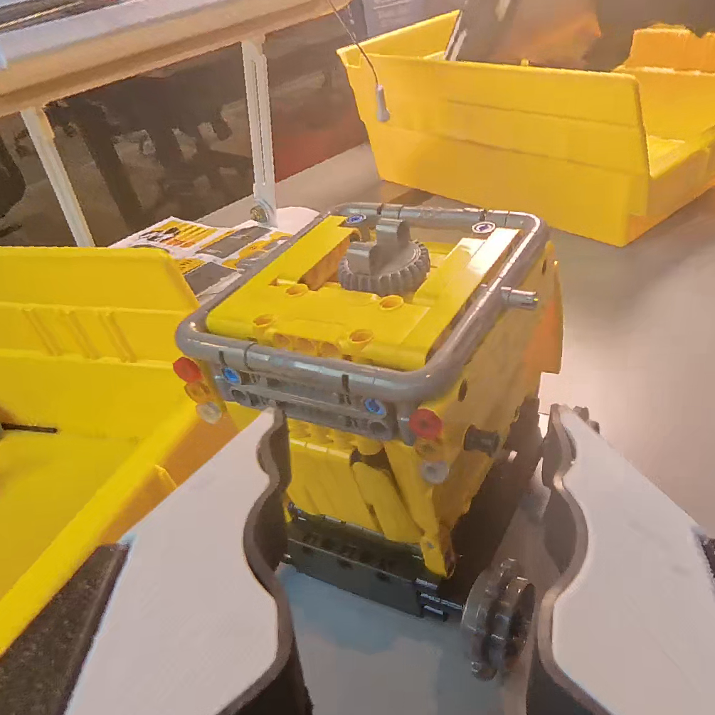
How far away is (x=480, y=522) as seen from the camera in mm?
193

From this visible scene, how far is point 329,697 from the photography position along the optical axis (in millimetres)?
181

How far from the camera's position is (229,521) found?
95 mm

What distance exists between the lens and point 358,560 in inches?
7.49

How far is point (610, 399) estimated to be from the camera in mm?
272

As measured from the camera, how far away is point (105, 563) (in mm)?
88

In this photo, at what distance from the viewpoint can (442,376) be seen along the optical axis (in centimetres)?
13.7

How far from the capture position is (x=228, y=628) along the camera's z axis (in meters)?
0.07
